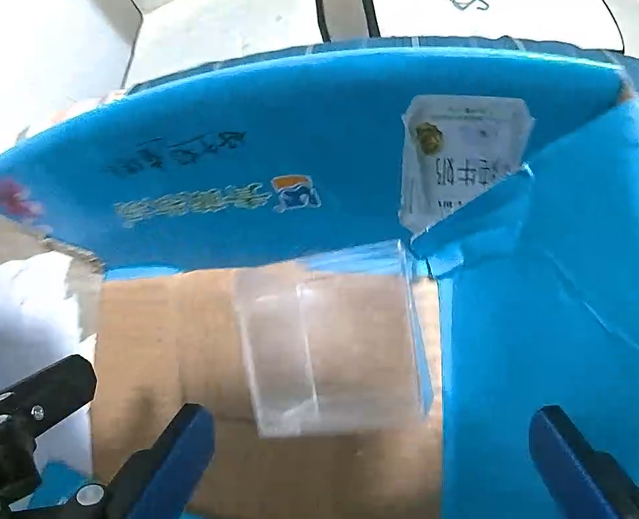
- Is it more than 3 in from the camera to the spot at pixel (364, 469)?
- yes
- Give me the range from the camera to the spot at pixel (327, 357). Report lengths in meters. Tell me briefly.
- The spot at pixel (327, 357) sits 0.202 m from the camera.
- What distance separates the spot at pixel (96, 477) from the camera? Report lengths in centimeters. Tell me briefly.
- The estimated depth of the spot at pixel (96, 477) from the camera is 23.1 cm.
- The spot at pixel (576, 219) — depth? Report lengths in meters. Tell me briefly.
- The spot at pixel (576, 219) appears at a camera distance of 0.105 m.
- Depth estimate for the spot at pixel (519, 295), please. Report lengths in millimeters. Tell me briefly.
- The spot at pixel (519, 295) appears at a camera distance of 133 mm.
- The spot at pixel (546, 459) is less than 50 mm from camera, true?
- no
